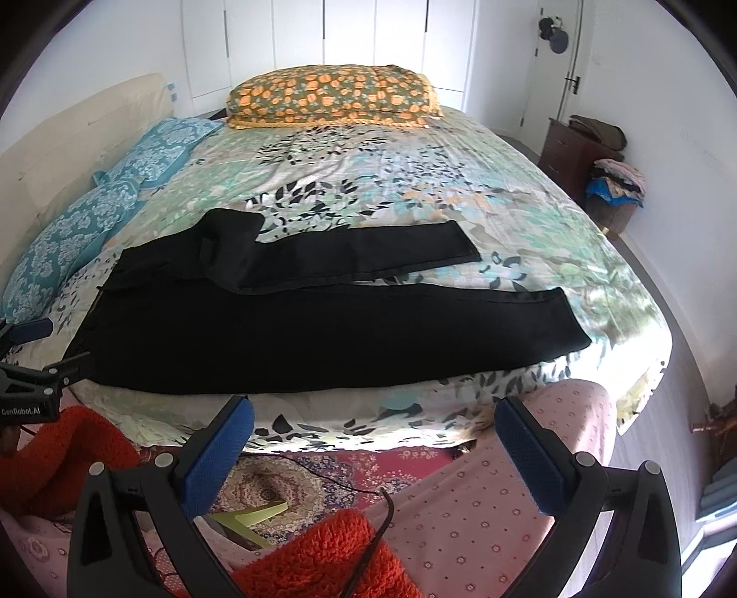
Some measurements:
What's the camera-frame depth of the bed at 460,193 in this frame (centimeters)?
roughly 65.1 cm
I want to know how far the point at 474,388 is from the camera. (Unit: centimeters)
roughly 34.1 cm
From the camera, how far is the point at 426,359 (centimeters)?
roughly 35.2 cm
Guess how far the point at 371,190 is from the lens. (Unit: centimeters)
roughly 64.7 cm
